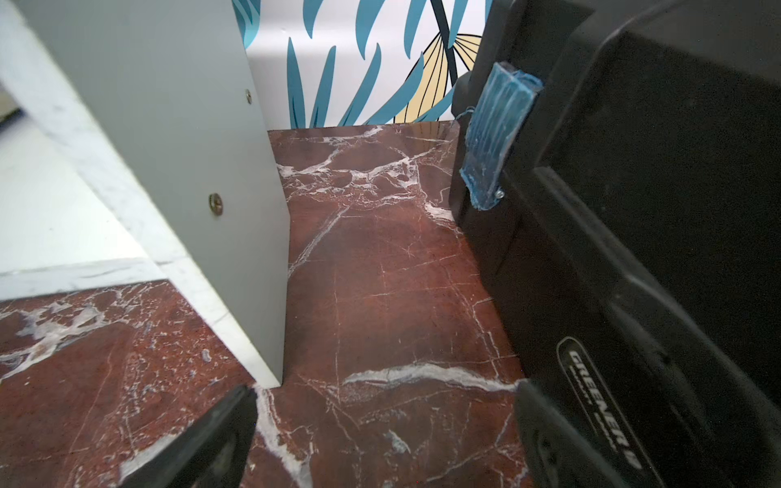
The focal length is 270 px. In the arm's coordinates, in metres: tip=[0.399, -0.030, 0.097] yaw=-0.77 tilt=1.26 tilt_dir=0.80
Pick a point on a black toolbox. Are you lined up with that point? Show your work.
Black toolbox: at (625, 245)
Going straight down, the gripper lands at: (382, 451)
Gap right in the picture: about 0.086 m
Gap up in the picture: about 0.039 m
Picture right, in the arm's axes = (cos(yaw), sin(yaw)) = (cos(-0.77), sin(-0.77)) = (0.718, -0.696)
Picture up, in the arm's axes = (-sin(yaw), cos(yaw)) = (0.696, 0.718)
Move = gap right * picture right + gap up * picture up = 0.086 * (0.718, -0.696) + 0.039 * (0.696, 0.718) = (0.089, -0.032) m
Goal = tip + move = (0.399, -0.030) + (0.089, -0.032) = (0.488, -0.062) m
Length of the move = sqrt(0.089^2 + (-0.032)^2) = 0.095 m
Lined up (within 0.02 m)? 0.095 >= 0.02, so no
